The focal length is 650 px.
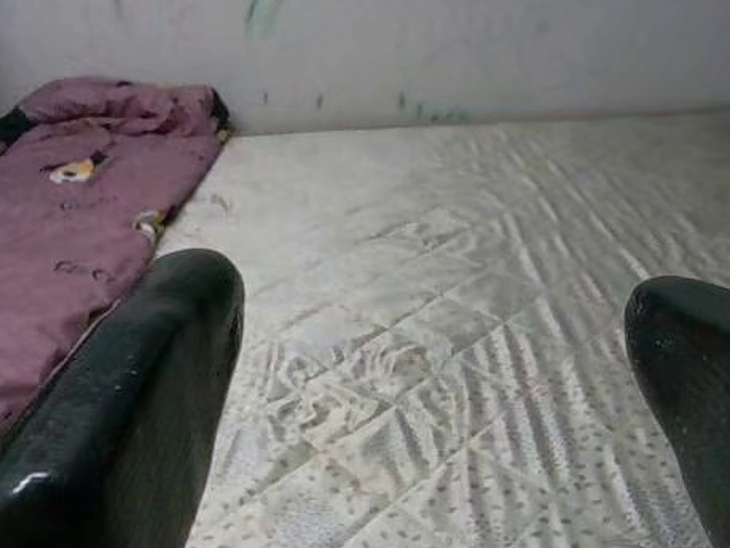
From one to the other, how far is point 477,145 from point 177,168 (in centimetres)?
58.4

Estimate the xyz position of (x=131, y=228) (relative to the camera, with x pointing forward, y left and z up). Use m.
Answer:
(1.003, 0.354, 0.069)

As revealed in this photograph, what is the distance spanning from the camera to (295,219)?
3.467 ft

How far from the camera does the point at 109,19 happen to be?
1.353 metres

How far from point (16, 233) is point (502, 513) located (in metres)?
0.848

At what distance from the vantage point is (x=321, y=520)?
552 millimetres

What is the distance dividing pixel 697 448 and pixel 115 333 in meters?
0.074

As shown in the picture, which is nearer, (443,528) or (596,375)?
(443,528)

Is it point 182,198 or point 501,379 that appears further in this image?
point 182,198

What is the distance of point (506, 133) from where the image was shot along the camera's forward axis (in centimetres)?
135.8

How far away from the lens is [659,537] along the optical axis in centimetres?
50.5

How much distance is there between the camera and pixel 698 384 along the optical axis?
0.265 ft

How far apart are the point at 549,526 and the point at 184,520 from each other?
50.4cm

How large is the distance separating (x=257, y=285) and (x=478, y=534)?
476mm

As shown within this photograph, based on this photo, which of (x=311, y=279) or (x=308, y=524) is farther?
(x=311, y=279)

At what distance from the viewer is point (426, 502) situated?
1.826 feet

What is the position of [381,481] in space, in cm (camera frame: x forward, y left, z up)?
(58.2, -1.5, -18.5)

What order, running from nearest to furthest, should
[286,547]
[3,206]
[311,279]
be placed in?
1. [286,547]
2. [311,279]
3. [3,206]

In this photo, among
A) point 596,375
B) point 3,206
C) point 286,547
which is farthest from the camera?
point 3,206

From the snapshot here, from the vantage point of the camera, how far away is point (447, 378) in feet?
2.278

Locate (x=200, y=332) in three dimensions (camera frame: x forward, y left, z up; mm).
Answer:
(83, 21, -7)

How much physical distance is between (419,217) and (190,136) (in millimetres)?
571

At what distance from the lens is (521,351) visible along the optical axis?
722 millimetres
